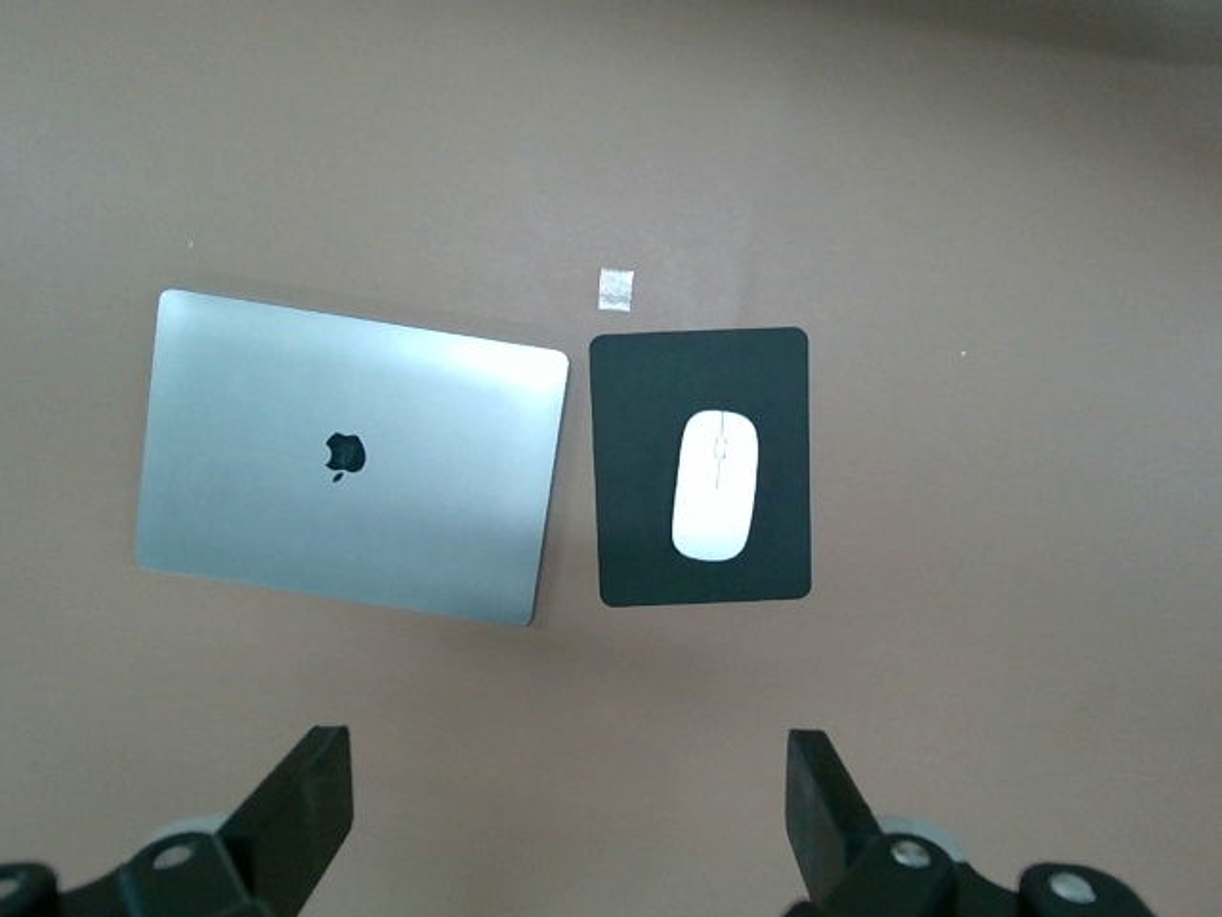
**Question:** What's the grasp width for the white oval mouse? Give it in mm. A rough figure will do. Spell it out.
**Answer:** Fifty-nine millimetres.

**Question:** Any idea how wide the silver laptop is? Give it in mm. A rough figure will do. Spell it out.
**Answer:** Two hundred eight millimetres.

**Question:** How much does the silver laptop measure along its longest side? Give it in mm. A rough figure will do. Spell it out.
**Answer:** Three hundred two millimetres.

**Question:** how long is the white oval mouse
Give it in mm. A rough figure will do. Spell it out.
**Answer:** One hundred fifteen millimetres.

